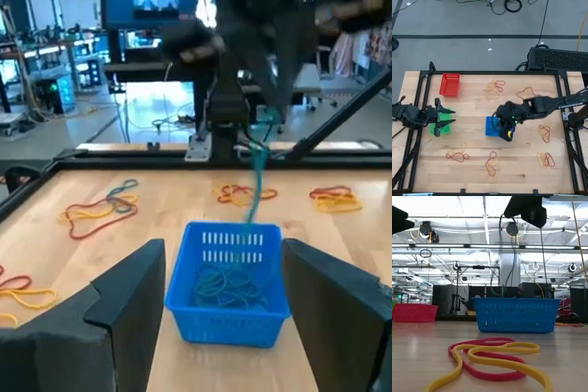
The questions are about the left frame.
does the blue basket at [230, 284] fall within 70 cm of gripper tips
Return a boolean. true
